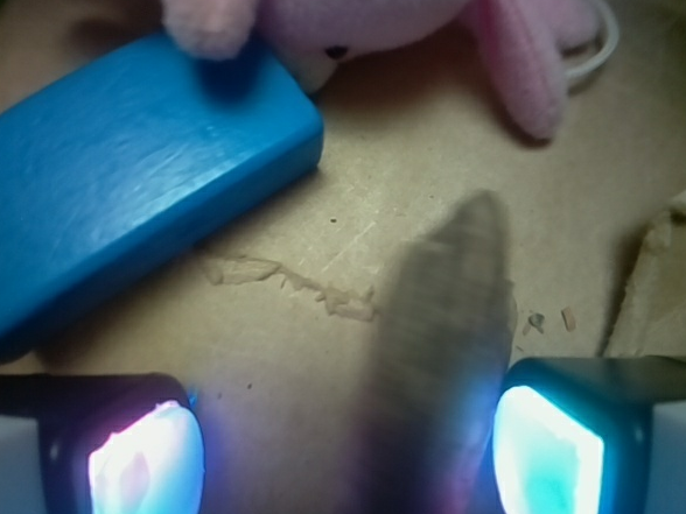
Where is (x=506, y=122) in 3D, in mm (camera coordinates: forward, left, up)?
(74, -32, 26)

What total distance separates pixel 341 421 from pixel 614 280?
55 mm

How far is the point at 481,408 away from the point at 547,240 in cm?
3.2

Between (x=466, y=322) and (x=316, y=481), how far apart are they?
0.117ft

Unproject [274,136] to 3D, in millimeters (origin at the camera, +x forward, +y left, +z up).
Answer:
(55, 10, 17)

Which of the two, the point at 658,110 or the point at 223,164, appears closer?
the point at 223,164

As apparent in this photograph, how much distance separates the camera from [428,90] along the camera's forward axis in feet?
0.246

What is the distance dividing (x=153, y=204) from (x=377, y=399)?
1.78 inches

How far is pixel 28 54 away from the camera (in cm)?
7.3

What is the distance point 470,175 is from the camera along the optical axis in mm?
72

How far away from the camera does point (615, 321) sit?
0.220 feet

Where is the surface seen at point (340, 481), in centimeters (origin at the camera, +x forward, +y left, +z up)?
(6.0, 0.0, -3.6)

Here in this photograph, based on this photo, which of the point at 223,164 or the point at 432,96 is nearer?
the point at 223,164

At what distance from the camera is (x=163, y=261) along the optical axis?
60 millimetres

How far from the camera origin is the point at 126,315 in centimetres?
6.3

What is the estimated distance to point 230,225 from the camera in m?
0.068

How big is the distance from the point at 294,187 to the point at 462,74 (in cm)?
4.0

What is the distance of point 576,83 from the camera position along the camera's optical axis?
0.075 m

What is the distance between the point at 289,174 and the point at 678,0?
0.100 m

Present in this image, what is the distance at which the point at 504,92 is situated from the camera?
0.068 m
